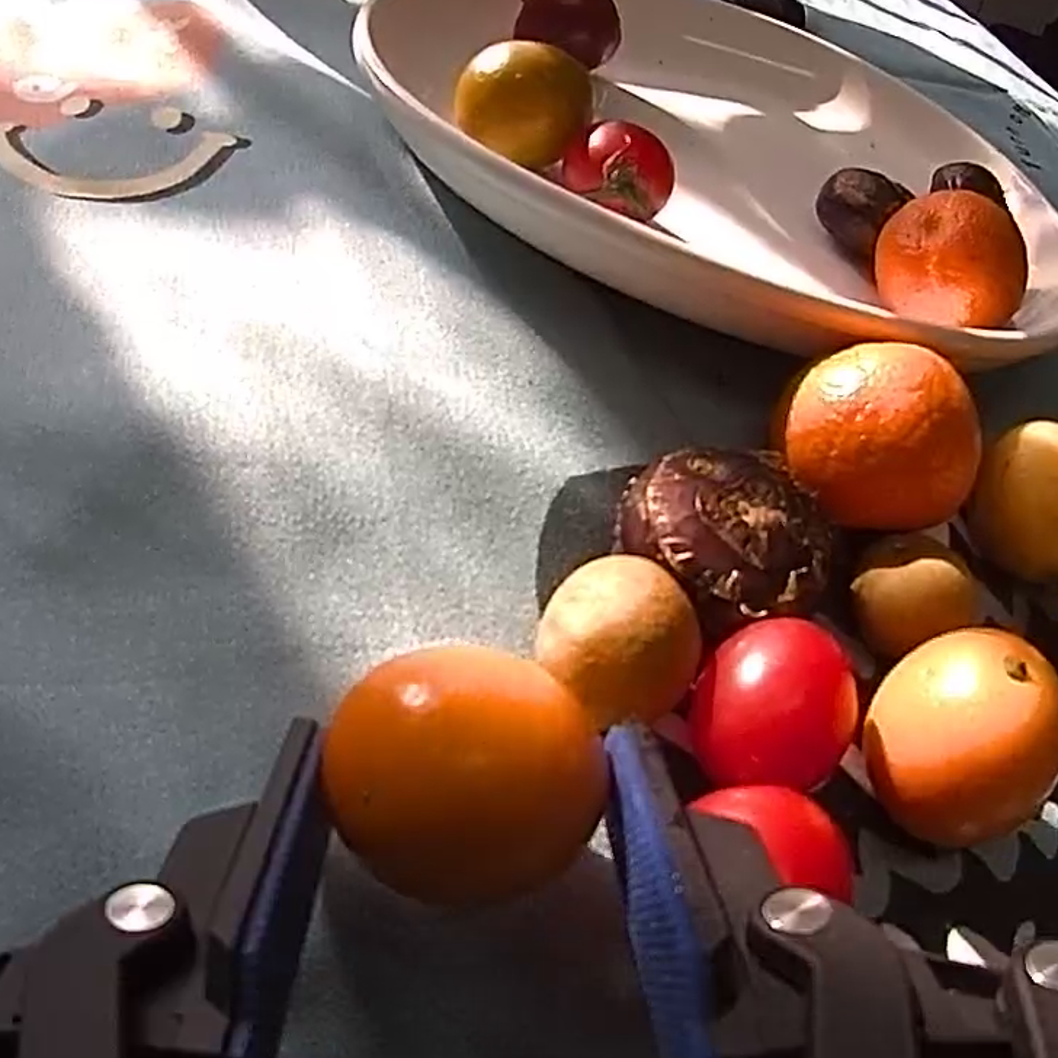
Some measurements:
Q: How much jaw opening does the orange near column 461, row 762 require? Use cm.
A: 3.5 cm wide.
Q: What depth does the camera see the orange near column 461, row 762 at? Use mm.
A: Looks like 103 mm.
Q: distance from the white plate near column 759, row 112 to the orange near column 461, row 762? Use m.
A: That's roughly 0.321 m.
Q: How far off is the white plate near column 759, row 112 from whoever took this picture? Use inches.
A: 12.9 in.
